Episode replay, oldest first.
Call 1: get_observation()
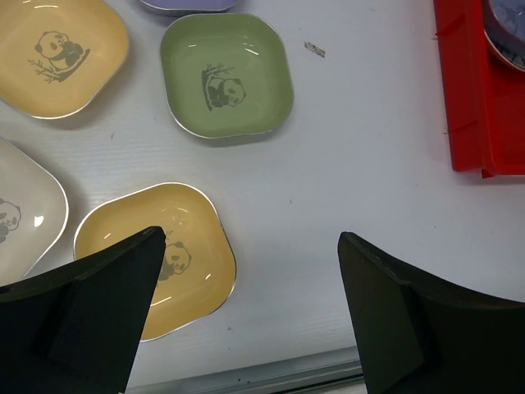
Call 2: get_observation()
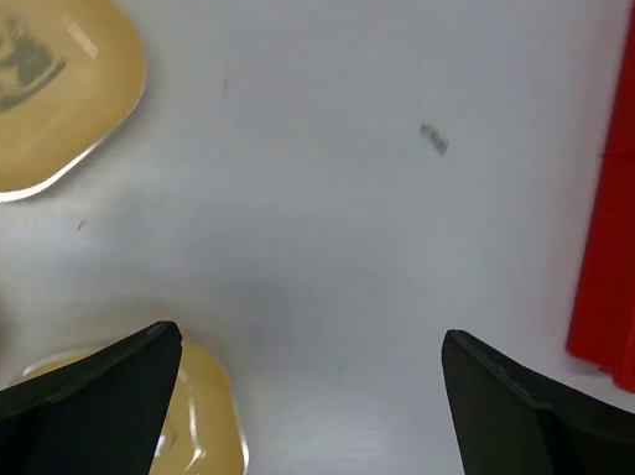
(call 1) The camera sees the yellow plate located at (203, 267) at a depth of 359 millimetres.
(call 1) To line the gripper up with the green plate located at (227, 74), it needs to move 39 millimetres to the left.
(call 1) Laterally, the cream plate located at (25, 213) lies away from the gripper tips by 236 millimetres to the left.
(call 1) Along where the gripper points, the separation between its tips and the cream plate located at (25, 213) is 111 millimetres.
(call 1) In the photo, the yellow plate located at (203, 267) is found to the left of the gripper.
